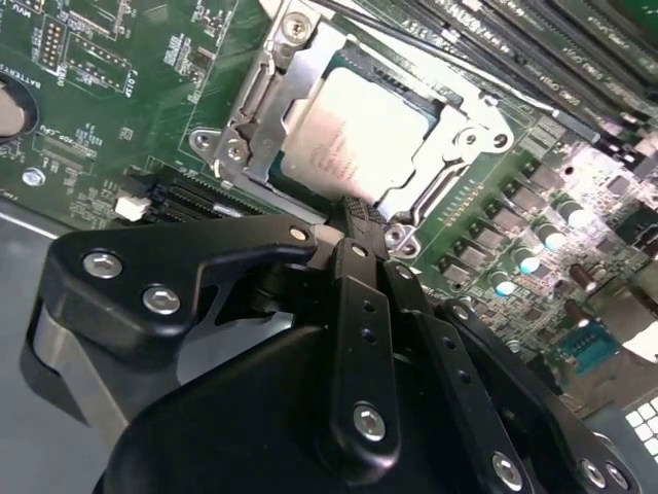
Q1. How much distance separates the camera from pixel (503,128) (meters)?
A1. ~0.145 m.

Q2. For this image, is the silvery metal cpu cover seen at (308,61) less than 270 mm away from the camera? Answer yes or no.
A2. Yes.

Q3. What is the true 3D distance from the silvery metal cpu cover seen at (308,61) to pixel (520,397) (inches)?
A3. ~4.4 in.

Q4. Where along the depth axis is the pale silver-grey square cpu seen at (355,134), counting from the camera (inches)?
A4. ~5.5 in.

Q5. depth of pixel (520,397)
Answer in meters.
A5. ~0.095 m.

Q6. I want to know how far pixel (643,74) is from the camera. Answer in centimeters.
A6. ~13.4 cm.

